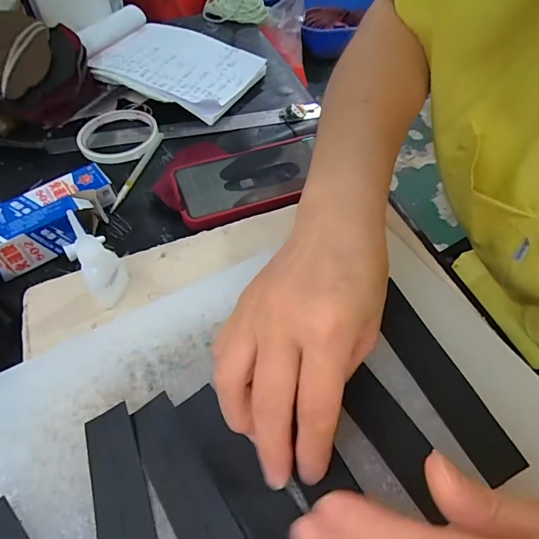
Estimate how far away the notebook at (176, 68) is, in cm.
50.1
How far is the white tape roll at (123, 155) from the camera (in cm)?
45.0
